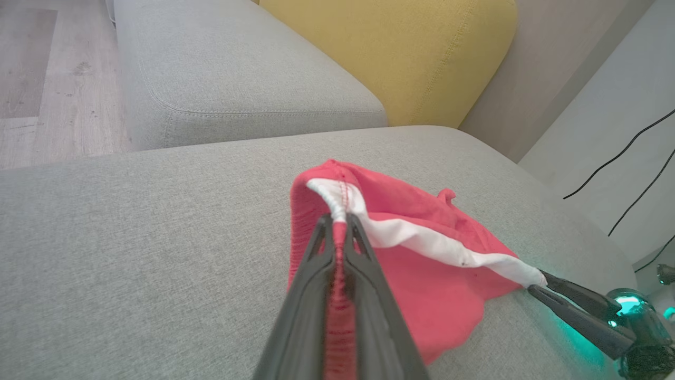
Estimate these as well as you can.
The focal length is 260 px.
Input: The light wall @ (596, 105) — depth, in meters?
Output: 0.841m
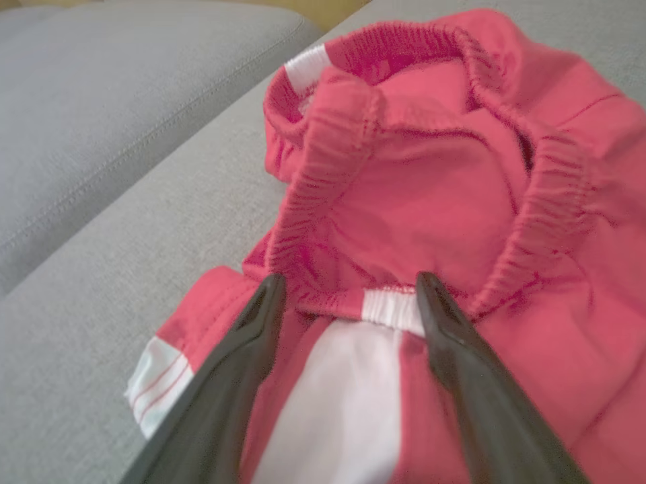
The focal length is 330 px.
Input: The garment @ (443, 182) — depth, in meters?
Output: 0.092m
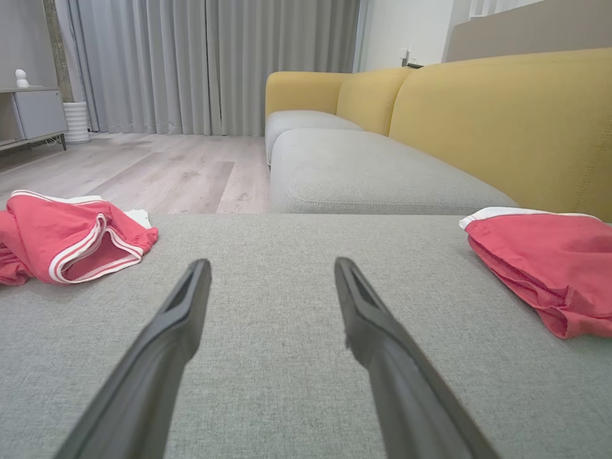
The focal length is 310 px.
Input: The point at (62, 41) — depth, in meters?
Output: 2.579m
